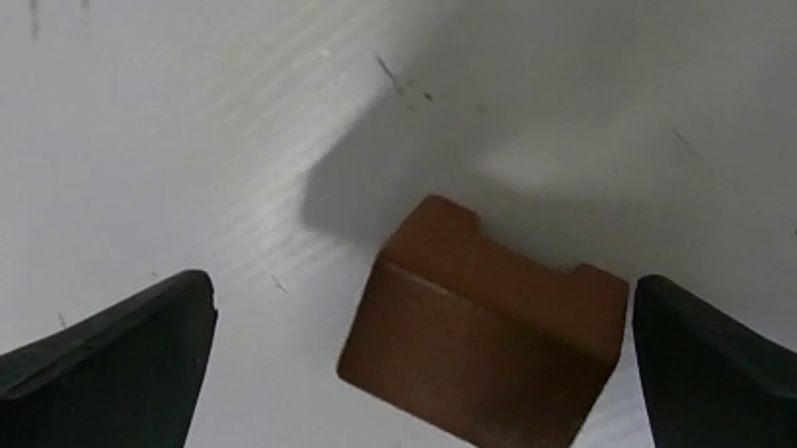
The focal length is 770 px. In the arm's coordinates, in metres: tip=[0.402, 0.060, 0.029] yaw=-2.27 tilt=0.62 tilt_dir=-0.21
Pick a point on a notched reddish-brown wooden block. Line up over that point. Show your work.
Notched reddish-brown wooden block: at (495, 345)
Going straight down, the gripper lands at: (420, 291)
Error right in the picture ≈ 0.019 m
Error up in the picture ≈ -0.002 m
Picture right, in the arm's axes = (cos(yaw), sin(yaw)) = (cos(-2.27), sin(-2.27)) = (-0.644, -0.765)
Picture up, in the arm's axes = (-sin(yaw), cos(yaw)) = (0.765, -0.644)
Move = error right × picture right + error up × picture up = 0.019 × (-0.644, -0.765) + (-0.002) × (0.765, -0.644) = (-0.014, -0.013) m
Target = tip + move = (0.402, 0.060) + (-0.014, -0.013) = (0.388, 0.047) m
Distance to move = √((-0.014)² + (-0.013)²) = 0.019 m
Lined up before the move (within 0.02 m)? 0.019 < 0.02, so yes
